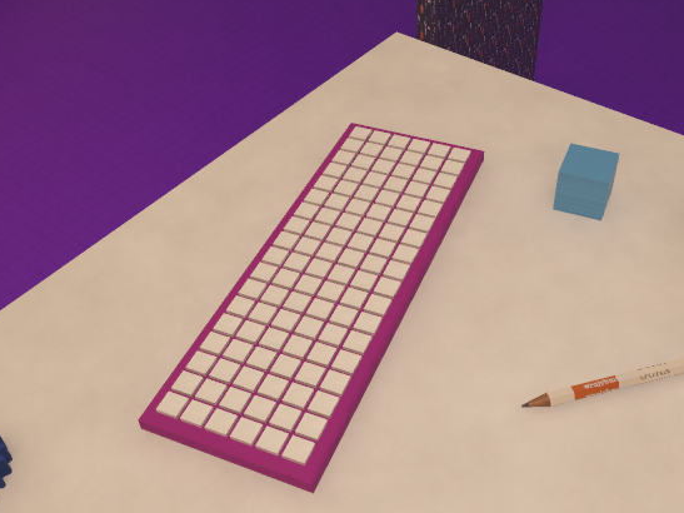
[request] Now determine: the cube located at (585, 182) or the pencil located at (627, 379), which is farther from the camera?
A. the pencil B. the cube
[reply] B. the cube
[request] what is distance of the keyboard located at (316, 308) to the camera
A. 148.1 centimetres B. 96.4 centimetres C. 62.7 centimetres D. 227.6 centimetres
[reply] C. 62.7 centimetres
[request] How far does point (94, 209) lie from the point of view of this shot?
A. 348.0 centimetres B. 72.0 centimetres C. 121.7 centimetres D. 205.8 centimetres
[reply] D. 205.8 centimetres
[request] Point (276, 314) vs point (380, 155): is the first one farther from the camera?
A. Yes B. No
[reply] B. No
